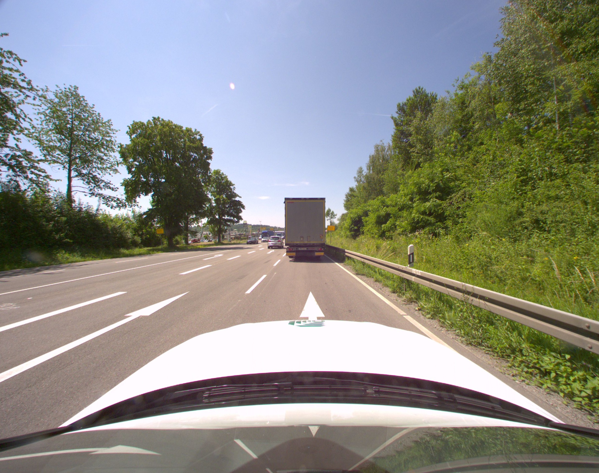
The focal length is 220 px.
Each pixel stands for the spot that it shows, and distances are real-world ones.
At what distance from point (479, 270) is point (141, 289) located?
10.3 m

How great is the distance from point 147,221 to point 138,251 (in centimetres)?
433

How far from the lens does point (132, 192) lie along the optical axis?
27.7 m

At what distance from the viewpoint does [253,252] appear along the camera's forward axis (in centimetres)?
2191

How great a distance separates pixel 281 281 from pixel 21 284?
354 inches

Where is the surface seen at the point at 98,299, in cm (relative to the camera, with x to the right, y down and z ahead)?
(-516, 160, 564)

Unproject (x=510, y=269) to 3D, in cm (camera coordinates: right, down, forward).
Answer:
(553, 91, 600)

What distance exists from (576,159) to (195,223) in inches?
2367

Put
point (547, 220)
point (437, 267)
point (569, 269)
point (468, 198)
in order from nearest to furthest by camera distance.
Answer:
point (569, 269), point (547, 220), point (437, 267), point (468, 198)

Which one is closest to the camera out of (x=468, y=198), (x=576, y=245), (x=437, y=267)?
(x=576, y=245)

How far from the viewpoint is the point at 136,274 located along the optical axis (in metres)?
9.43

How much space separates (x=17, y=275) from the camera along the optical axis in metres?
9.97

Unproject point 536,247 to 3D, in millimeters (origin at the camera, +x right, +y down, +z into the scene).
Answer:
(6933, 346, 6687)

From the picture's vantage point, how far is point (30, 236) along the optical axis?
17.4 m

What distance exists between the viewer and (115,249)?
81.0 ft

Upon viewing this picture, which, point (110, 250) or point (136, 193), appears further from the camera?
point (136, 193)

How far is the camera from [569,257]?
17.1ft

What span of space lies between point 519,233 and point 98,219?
1350 inches

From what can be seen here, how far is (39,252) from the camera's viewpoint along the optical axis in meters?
17.4

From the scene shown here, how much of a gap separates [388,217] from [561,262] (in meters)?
14.9

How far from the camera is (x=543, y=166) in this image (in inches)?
347

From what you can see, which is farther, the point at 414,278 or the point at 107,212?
the point at 107,212

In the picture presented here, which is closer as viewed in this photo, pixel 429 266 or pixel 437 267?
pixel 429 266
